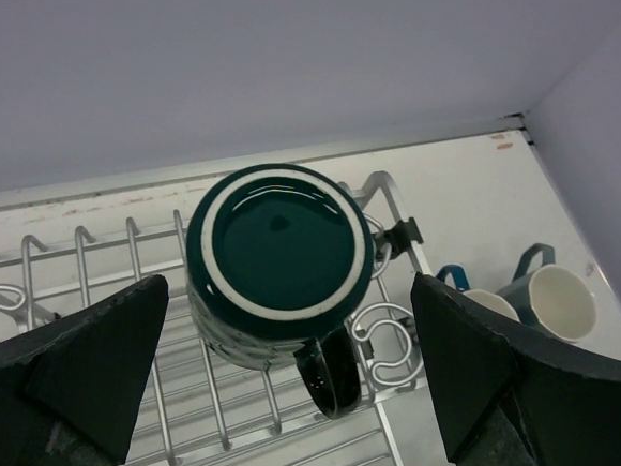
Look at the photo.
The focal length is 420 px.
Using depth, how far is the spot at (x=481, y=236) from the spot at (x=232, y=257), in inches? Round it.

20 inches

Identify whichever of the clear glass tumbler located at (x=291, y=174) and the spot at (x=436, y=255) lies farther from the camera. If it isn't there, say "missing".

missing

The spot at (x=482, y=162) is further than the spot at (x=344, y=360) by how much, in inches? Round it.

18 inches

